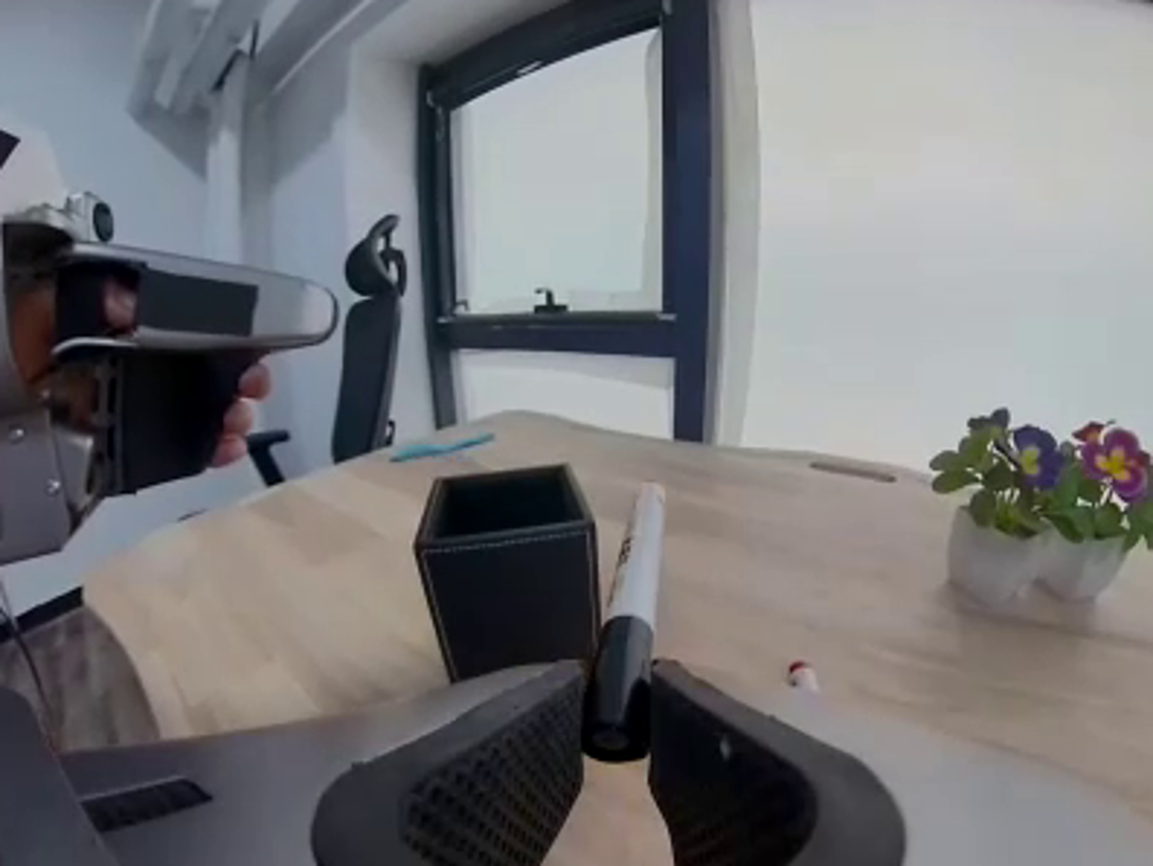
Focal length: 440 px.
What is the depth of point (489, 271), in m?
1.27
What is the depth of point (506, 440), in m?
0.73
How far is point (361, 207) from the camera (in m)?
1.07
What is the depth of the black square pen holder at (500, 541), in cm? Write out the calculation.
Actual span ~ 8.5 cm
Opposite edges: (421, 582), (597, 561)
Apparent span = sqrt((597 - 421)**2 + (582 - 561)**2) = 177 px
Distance = focal length * actual span / apparent span = 440 * 8.5 / 177 = 21.1 cm
